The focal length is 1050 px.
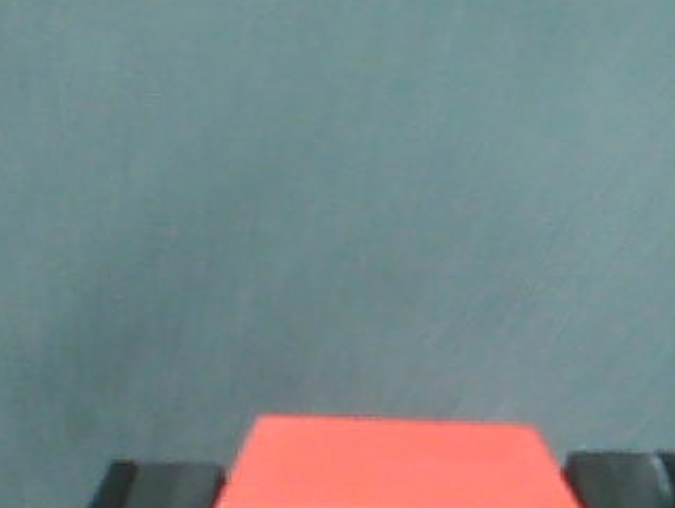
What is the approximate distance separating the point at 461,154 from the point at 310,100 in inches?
2.31

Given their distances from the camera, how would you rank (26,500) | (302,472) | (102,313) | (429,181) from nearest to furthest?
(302,472)
(26,500)
(102,313)
(429,181)

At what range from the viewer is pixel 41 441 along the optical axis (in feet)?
1.07

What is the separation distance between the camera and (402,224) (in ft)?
1.20

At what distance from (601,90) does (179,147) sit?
0.16m

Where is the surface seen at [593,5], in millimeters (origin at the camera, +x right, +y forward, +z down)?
(102, 412, -99)

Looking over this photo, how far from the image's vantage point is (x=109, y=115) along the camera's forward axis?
377 mm

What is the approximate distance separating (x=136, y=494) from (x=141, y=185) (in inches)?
10.50

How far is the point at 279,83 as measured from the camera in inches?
15.25

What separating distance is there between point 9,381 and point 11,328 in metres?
0.02

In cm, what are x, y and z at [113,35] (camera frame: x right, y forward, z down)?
(-8.2, 39.1, -8.1)

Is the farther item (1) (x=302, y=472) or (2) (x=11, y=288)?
(2) (x=11, y=288)

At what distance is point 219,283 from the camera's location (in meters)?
0.35

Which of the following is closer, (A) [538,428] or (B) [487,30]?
(A) [538,428]

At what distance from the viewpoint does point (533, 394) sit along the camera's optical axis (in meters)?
0.34

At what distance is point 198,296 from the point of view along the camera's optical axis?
0.35 metres

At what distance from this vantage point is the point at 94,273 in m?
0.35

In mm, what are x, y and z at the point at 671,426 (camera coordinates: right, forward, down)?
(110, 341, 57)

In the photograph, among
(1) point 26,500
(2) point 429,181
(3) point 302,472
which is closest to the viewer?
(3) point 302,472

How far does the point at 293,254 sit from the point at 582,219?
0.341 feet

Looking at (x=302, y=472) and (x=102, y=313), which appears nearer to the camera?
(x=302, y=472)

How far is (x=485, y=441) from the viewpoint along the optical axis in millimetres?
119

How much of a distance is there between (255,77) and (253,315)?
9.4 cm
